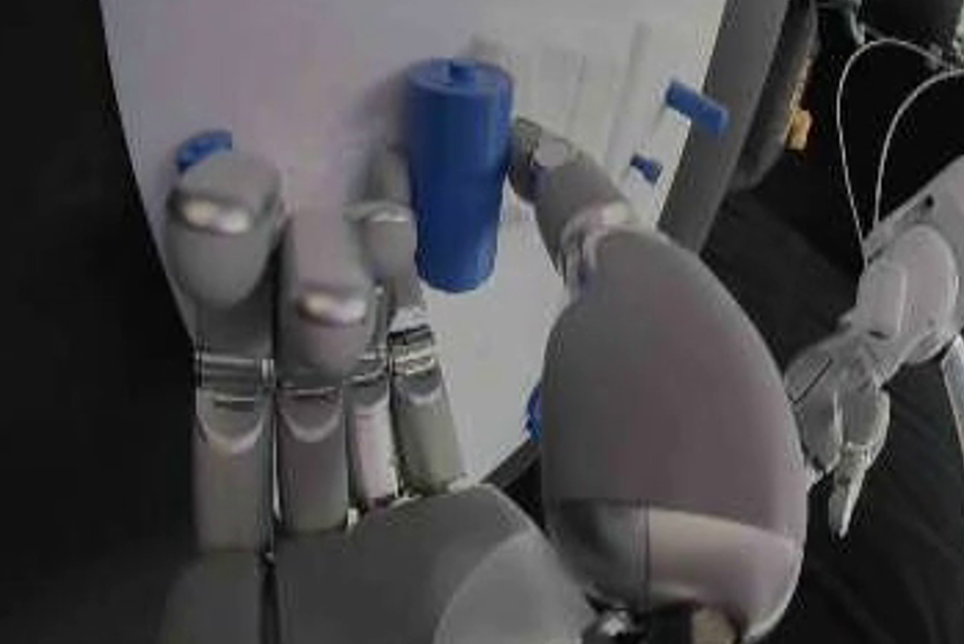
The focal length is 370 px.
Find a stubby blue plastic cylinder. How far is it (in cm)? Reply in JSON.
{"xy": [459, 111], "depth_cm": 9.8}
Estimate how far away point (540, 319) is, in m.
0.245
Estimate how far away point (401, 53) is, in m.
0.104
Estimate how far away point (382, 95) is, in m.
0.106
